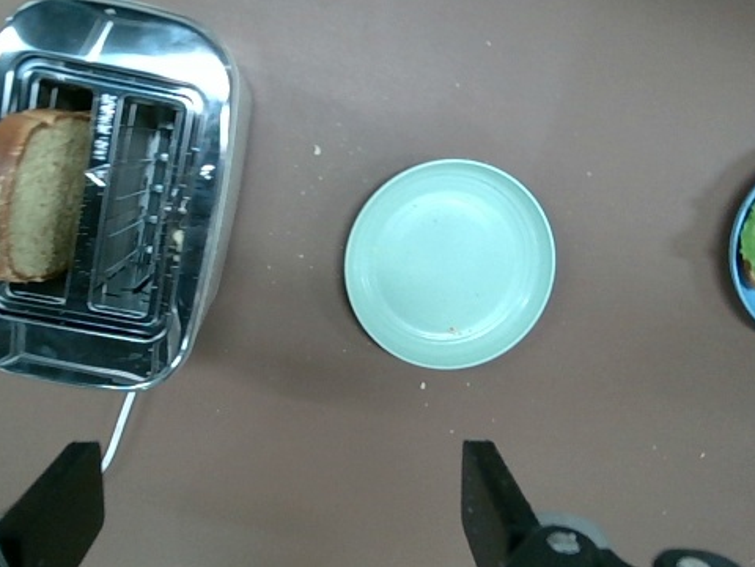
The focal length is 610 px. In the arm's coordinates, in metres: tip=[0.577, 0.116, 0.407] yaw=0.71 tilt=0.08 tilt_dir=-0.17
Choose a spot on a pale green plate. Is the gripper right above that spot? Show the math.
Pale green plate: pixel (452, 246)
Where the gripper would land: (288, 221)
Error right in the picture ≈ 0.155 m
Error up in the picture ≈ -0.027 m
Picture right, in the arm's axes = (cos(yaw), sin(yaw)) = (cos(0.71), sin(0.71)) = (0.758, 0.652)
Picture up, in the arm's axes = (-sin(yaw), cos(yaw)) = (-0.652, 0.758)
Move = error right × picture right + error up × picture up = 0.155 × (0.758, 0.652) + (-0.027) × (-0.652, 0.758) = (0.135, 0.081) m
Target = tip + move = (0.577, 0.116) + (0.135, 0.081) = (0.712, 0.197) m
Length of the move = √(0.135² + 0.081²) = 0.157 m
Lined up (within 0.02 m)? 0.157 ≥ 0.02, so no
